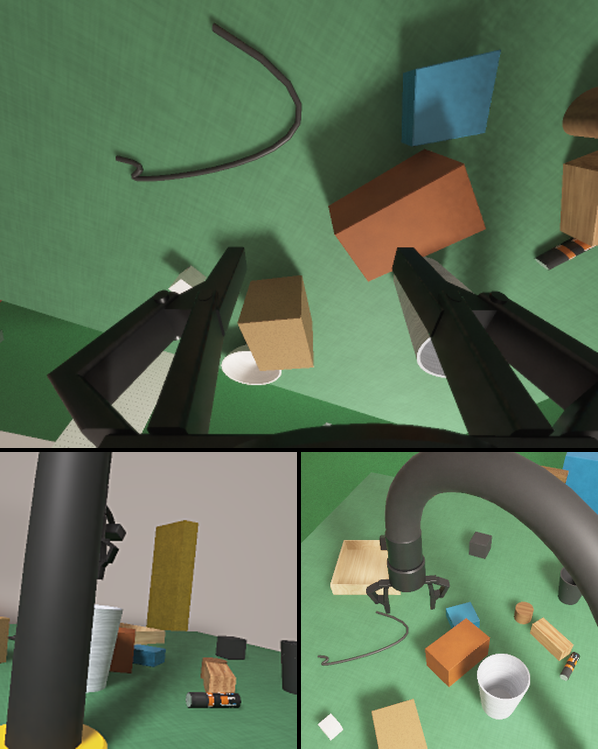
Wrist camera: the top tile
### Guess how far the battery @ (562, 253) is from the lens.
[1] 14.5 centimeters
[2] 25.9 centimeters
2

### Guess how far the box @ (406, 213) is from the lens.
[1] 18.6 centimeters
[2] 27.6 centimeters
1

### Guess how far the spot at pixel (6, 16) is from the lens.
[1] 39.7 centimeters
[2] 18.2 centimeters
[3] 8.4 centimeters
2

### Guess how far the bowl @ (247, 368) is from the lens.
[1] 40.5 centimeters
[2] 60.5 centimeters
1

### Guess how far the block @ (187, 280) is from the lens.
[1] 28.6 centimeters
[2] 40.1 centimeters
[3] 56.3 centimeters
1

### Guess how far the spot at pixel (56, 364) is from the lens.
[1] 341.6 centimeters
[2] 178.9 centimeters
2

